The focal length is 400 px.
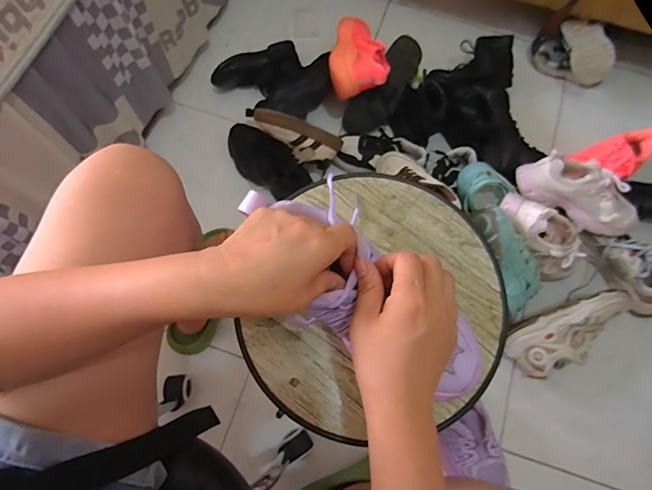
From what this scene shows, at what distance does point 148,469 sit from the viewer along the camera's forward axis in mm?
402

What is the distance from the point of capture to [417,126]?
0.840 m

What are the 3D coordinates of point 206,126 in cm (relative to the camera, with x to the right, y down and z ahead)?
(-26.5, -26.3, 89.5)

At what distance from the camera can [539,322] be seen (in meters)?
0.741

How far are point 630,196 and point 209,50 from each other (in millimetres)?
990

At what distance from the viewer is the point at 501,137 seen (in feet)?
2.768

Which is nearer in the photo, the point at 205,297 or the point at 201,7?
the point at 205,297

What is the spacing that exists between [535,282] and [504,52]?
0.532 m

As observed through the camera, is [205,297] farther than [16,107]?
No

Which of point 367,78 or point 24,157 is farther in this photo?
point 367,78

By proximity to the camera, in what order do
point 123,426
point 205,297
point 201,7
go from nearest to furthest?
point 205,297 → point 123,426 → point 201,7

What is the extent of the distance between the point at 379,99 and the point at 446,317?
0.686 meters

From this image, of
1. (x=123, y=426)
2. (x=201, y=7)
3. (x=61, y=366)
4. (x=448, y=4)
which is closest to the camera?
(x=61, y=366)

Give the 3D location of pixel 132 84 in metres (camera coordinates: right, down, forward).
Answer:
(-0.374, -0.309, 0.778)

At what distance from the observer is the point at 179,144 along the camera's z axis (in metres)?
0.885

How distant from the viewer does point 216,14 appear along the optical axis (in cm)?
96.5

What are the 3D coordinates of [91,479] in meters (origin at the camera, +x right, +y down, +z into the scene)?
(-0.204, 0.203, 0.349)

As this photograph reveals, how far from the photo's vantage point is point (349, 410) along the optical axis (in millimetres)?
383

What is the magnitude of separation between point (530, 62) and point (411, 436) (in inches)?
41.35

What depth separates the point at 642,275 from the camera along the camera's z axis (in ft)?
2.442

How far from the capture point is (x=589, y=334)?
745mm

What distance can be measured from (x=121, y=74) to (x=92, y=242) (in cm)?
51.4

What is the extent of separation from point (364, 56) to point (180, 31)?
1.299 feet
